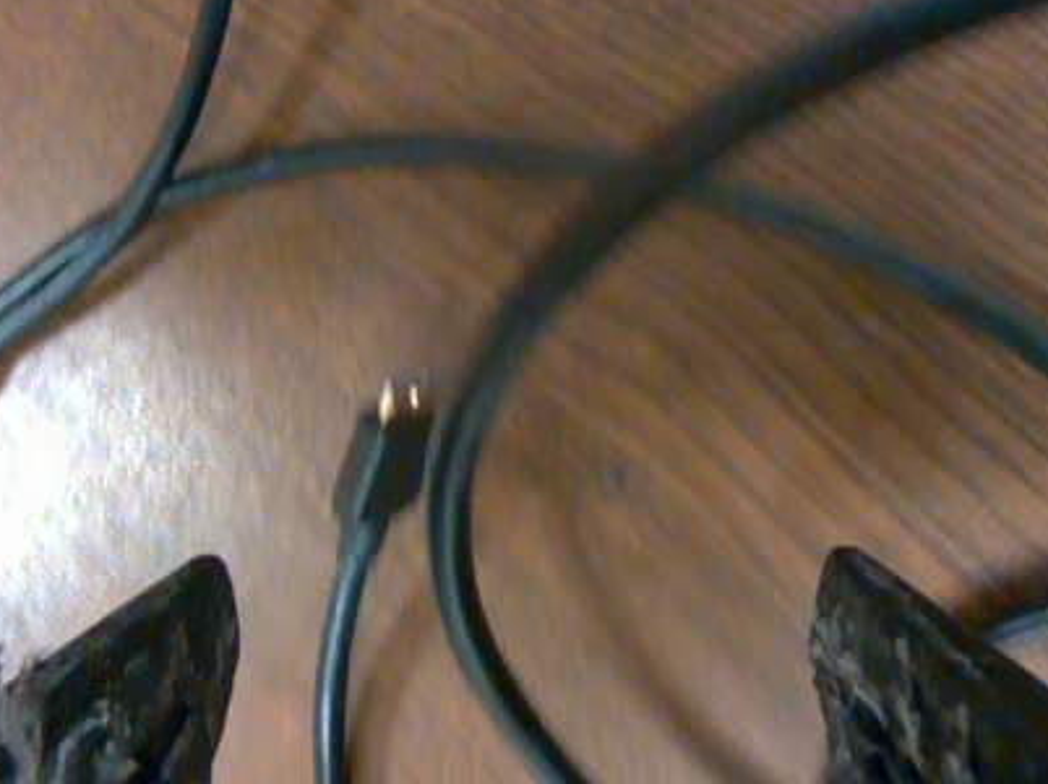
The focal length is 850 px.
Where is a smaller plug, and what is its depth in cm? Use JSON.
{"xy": [381, 472], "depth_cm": 14.6}
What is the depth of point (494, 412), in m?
0.156
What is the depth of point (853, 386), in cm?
13.7
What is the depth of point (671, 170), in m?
0.149
